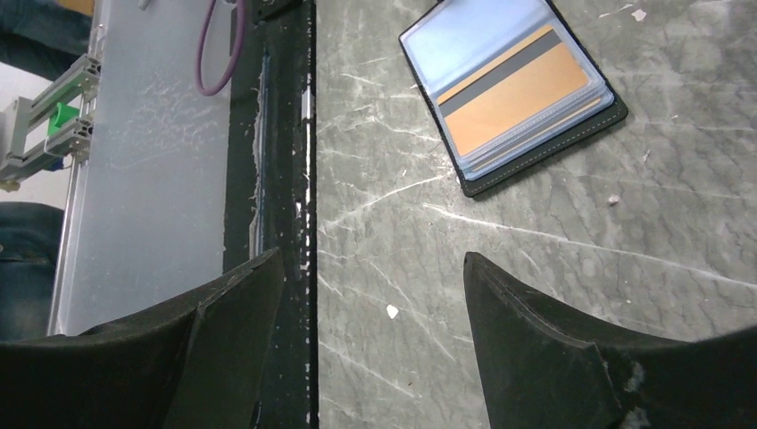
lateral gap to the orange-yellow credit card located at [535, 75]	right 3.9 inches
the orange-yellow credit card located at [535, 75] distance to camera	9.4 inches
